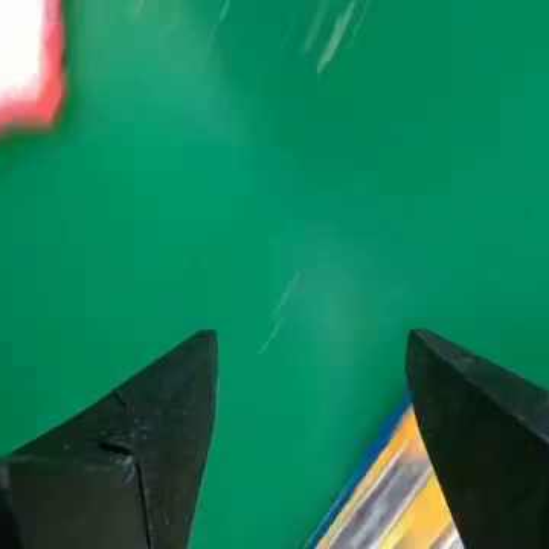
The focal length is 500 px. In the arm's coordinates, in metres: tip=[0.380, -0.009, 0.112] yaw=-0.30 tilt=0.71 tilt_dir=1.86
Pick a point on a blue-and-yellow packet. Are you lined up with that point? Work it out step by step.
Blue-and-yellow packet: at (403, 488)
Spot straight below the gripper: (416, 370)
Gap right in the image: about -0.006 m
Gap up in the image: about -0.045 m
Image right, in the arm's axes = (cos(yaw), sin(yaw)) = (cos(-0.30), sin(-0.30)) = (0.955, -0.296)
Image up, in the arm's axes = (-sin(yaw), cos(yaw)) = (0.296, 0.955)
Move = gap right * image right + gap up * image up = -0.006 * (0.955, -0.296) + (-0.045) * (0.296, 0.955) = (-0.019, -0.041) m
New position = tip + move = (0.380, -0.009) + (-0.019, -0.041) = (0.361, -0.050) m
Distance to move = sqrt((-0.019)^2 + (-0.041)^2) = 0.045 m
Lined up (within 0.02 m)? 0.045 >= 0.02, so no
